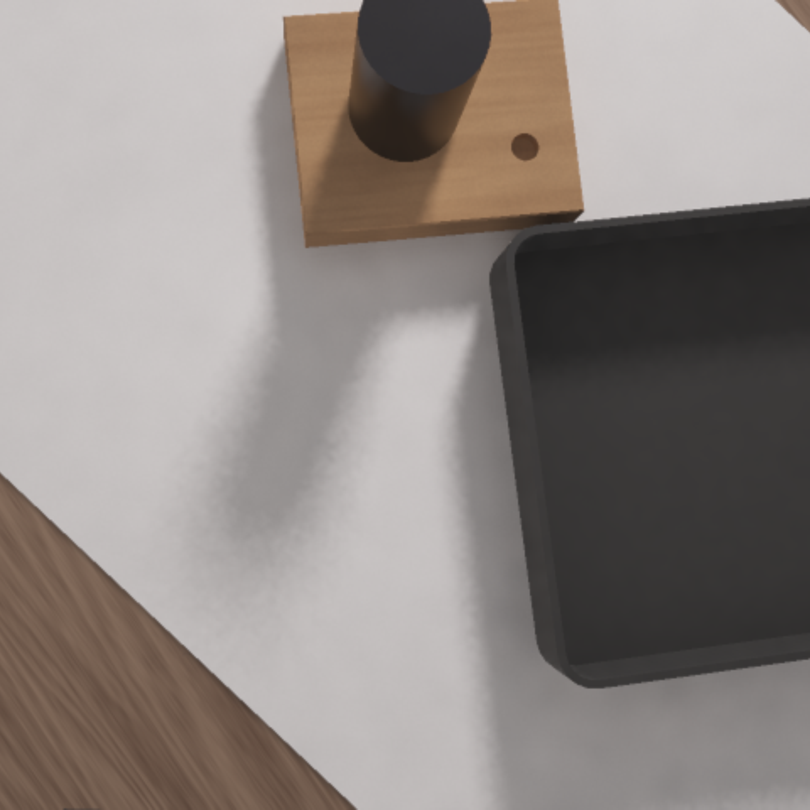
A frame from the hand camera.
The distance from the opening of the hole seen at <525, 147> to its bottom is 0.004 m.
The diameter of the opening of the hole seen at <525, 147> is 0.008 m.
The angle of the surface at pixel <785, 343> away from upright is 90°.
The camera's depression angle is 83°.
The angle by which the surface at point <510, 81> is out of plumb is 90°.
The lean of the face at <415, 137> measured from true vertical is 0°.
